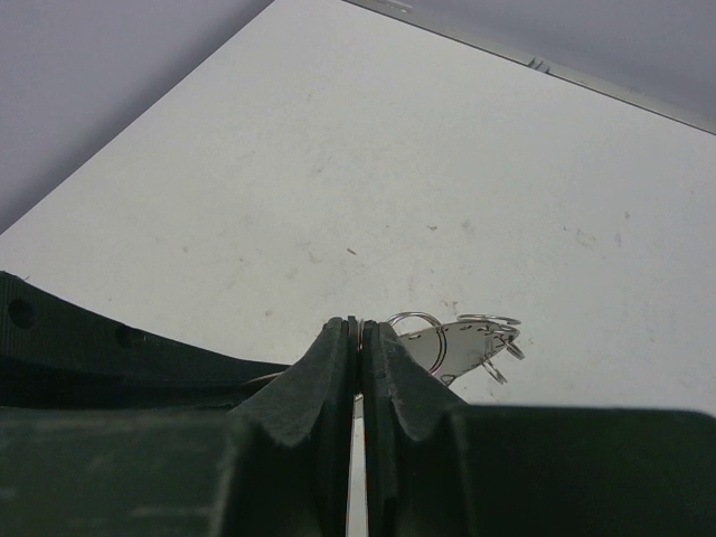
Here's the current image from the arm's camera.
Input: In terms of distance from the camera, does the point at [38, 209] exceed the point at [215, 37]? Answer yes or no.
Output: No.
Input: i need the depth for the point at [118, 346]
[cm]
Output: Judging by eye, the point at [118, 346] is 14.5 centimetres from the camera.
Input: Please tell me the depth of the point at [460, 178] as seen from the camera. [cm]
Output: The picture puts the point at [460, 178] at a depth of 56.4 centimetres.
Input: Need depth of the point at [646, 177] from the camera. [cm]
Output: From where the picture was taken, the point at [646, 177] is about 53.1 centimetres away.
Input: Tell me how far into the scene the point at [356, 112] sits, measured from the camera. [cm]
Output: The depth of the point at [356, 112] is 63.7 centimetres.
